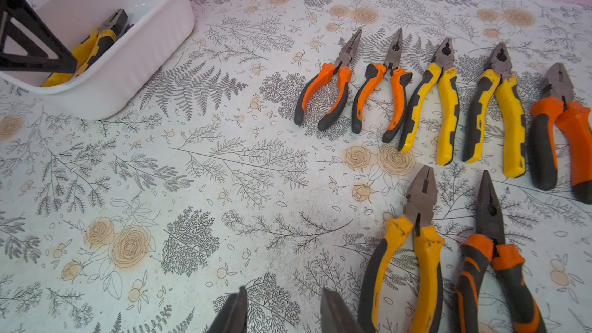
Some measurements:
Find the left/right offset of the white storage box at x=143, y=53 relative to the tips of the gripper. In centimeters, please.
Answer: 18.3 centimeters left
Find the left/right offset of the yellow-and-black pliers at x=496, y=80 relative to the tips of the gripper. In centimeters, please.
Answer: 24.6 centimeters right
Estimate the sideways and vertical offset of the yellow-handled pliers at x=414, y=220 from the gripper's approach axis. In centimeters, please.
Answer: 11.9 centimeters right / 3.7 centimeters down
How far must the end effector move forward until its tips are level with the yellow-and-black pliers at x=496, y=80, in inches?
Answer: approximately 8.7 inches
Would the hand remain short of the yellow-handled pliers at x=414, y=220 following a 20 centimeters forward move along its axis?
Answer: no
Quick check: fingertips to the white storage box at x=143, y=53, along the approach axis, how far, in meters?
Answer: approximately 0.274 meters
